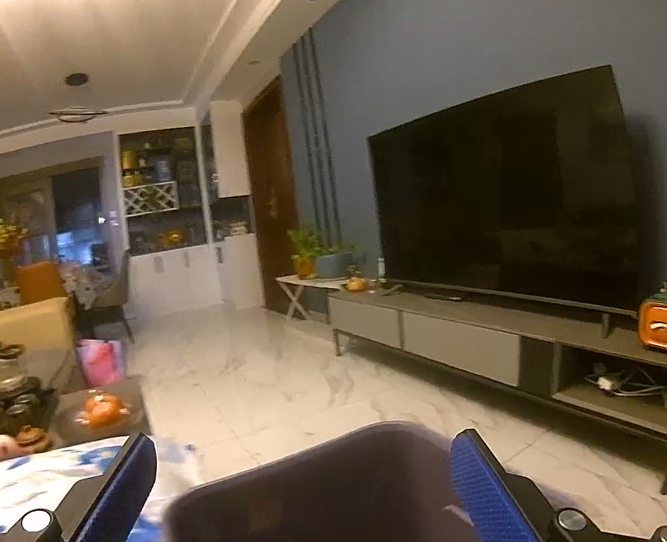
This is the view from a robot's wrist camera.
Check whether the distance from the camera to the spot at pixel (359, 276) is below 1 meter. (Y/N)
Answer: N.
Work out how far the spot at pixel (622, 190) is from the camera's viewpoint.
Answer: About 1.06 meters.
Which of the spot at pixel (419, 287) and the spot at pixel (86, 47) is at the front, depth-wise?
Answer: The spot at pixel (419, 287).
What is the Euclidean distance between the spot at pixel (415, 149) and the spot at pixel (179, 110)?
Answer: About 3.89 meters.
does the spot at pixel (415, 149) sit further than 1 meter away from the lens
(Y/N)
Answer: Y.
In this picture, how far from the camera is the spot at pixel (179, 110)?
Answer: About 4.64 meters.
